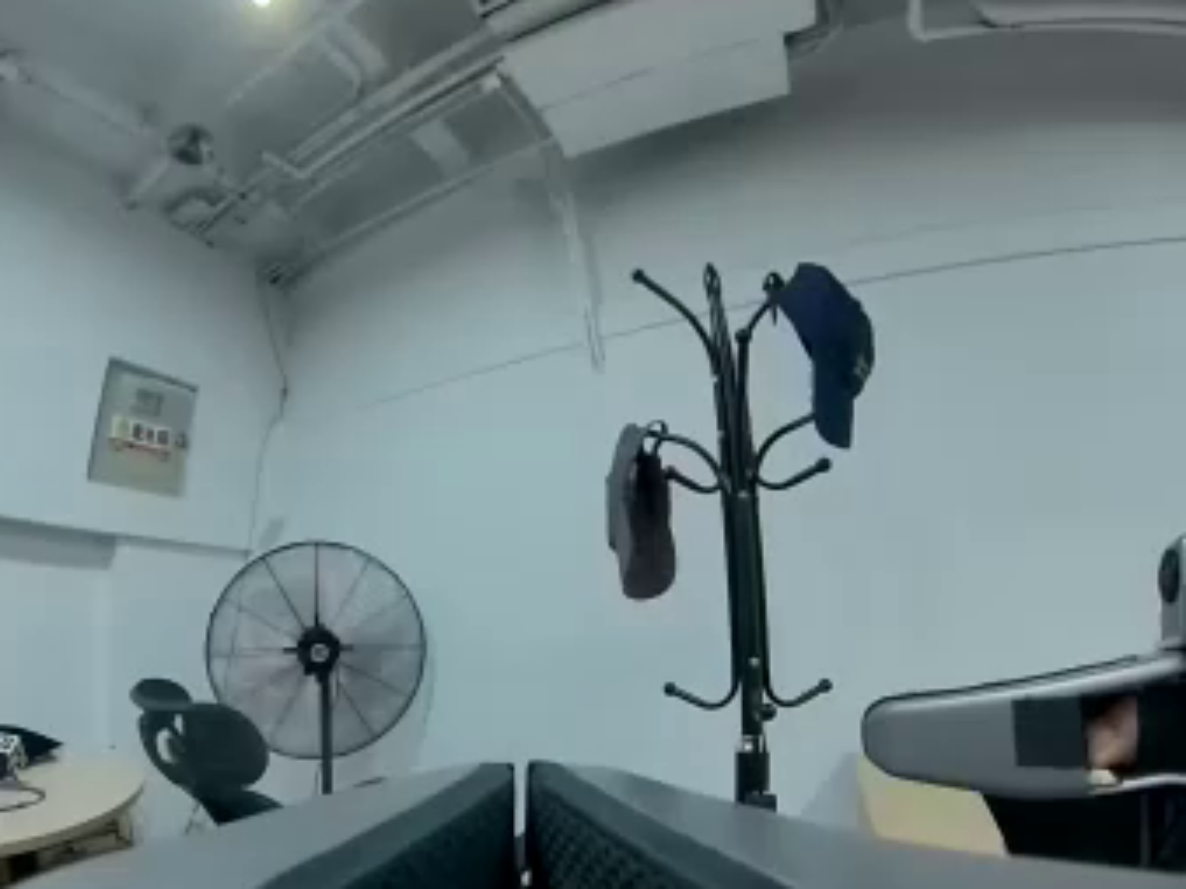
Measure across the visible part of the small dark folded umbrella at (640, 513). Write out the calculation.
Physical span ~ 30.6 cm
Edge pixels: (640, 428), (640, 600)
Span in the image = 600 - 428 = 172 px
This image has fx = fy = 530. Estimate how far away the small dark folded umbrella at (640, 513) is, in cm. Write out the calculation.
Depth = focal length * physical span / span in the image = 530 * 30.6 / 172 = 94.3 cm
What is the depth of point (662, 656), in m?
1.666
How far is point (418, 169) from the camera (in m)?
2.377
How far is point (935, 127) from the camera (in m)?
1.481
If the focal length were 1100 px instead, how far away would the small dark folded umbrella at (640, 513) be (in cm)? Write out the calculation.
Depth = focal length * physical span / span in the image = 1100 * 30.6 / 172 = 195.7 cm
